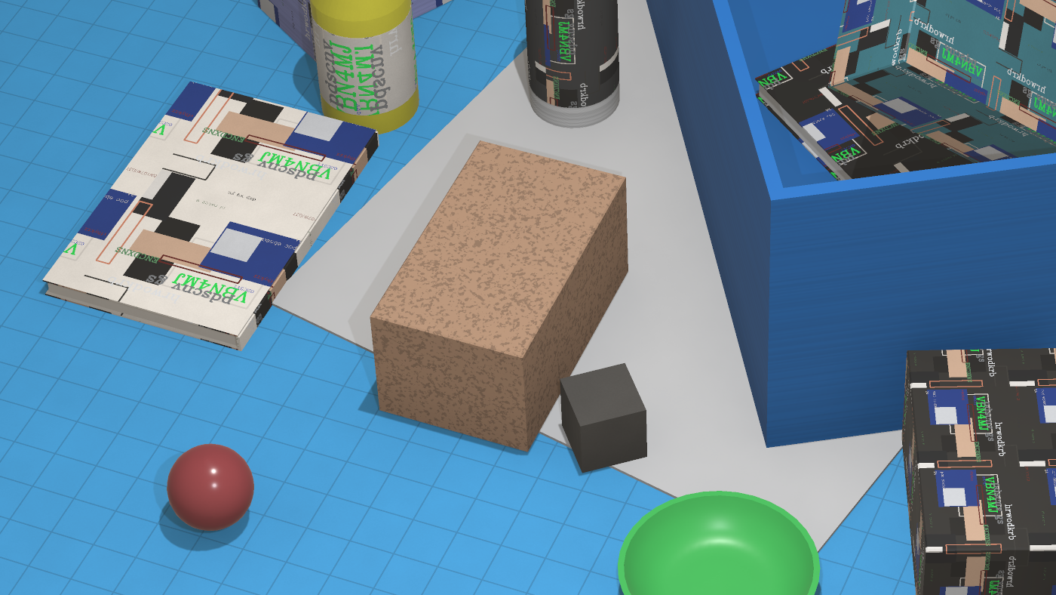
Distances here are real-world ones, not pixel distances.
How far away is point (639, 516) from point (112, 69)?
0.457 metres

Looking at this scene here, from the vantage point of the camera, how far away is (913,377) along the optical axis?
1577 mm

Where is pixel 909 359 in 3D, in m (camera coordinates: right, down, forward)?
(0.186, 0.030, 1.585)

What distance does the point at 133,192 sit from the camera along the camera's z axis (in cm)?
177.3

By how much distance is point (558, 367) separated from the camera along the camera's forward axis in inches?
64.99

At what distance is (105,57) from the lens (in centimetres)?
187.2

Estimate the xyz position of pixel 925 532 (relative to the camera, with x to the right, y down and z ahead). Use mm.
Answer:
(184, 109, 1507)

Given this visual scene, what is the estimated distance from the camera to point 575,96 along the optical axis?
179.3 centimetres

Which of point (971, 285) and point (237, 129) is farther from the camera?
point (237, 129)

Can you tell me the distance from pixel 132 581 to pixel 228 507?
6.0 cm

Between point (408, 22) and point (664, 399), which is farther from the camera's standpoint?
point (408, 22)

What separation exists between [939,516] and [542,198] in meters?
0.285

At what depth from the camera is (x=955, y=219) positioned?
1.541 m

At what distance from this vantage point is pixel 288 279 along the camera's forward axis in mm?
1733

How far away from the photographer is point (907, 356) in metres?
1.590

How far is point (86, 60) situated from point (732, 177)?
1.428ft

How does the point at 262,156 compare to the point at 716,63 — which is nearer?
the point at 716,63
